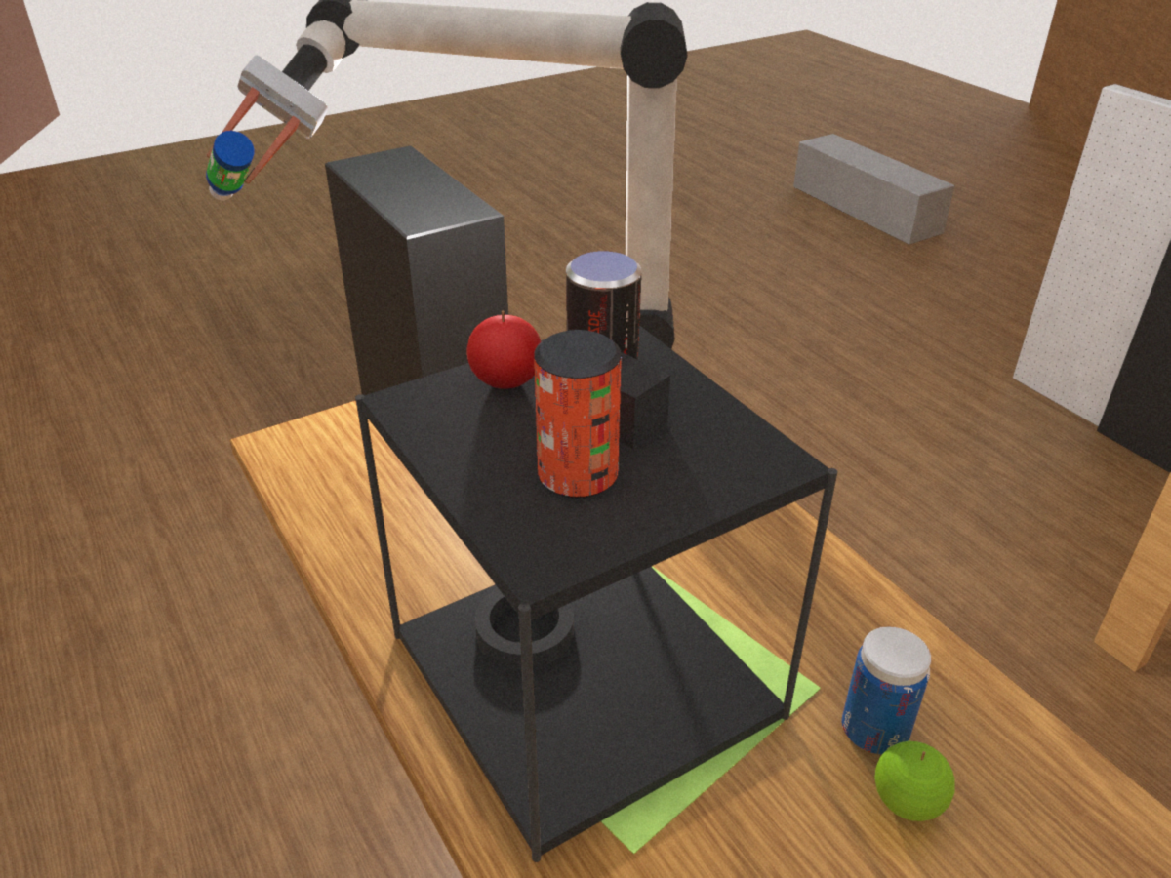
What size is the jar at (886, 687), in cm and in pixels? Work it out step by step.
Physical size: about 12.8 cm
Edges: (867, 750), (904, 629)
Apparent size = sqrt((904 - 867)^2 + (750 - 629)^2) = 127 px
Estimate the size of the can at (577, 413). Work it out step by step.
Physical size: about 13.2 cm
Edges: (577, 330), (577, 497)
Apparent size = 497 - 330 = 167 px
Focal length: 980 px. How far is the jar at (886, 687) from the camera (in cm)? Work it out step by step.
Distance from the camera = focal length * physical size / apparent size = 980 * 12.8 / 127 = 98.8 cm
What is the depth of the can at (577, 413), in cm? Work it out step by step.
Distance from the camera = focal length * physical size / apparent size = 980 * 13.2 / 167 = 77.5 cm
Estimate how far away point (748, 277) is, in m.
3.735
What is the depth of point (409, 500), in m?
1.293
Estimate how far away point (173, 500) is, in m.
2.675
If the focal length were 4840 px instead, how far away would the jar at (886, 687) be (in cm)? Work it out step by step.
Distance from the camera = focal length * physical size / apparent size = 4840 * 12.8 / 127 = 487.8 cm
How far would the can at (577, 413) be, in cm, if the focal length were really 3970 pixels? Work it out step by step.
Distance from the camera = focal length * physical size / apparent size = 3970 * 13.2 / 167 = 313.8 cm
